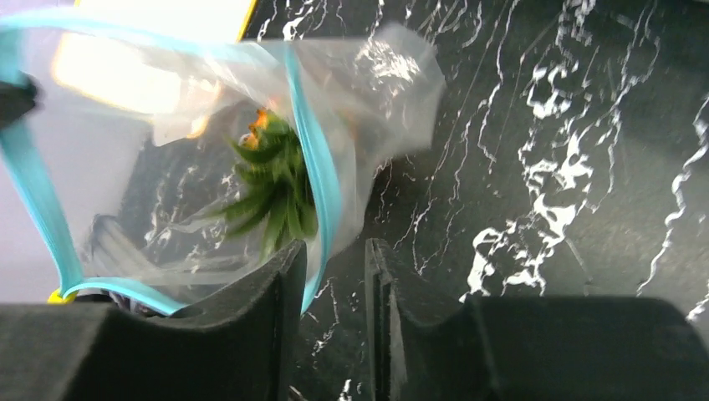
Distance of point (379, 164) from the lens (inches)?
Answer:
It's roughly 13.3 inches from the lens.
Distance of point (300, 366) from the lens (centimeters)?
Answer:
Roughly 35.2 centimeters from the viewpoint.
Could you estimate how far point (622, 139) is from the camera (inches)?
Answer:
Depth: 9.5 inches.
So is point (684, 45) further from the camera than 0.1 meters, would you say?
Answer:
Yes
